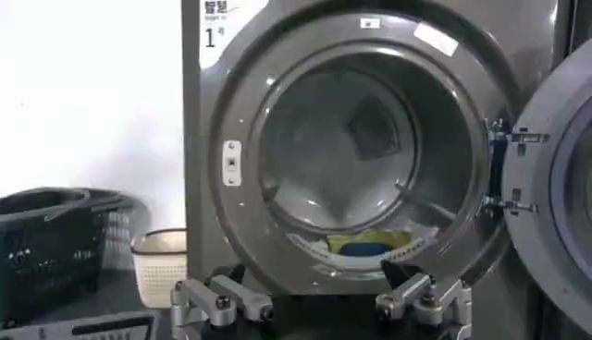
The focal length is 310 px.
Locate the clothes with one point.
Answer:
(365, 243)

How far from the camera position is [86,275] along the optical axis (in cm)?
45.4
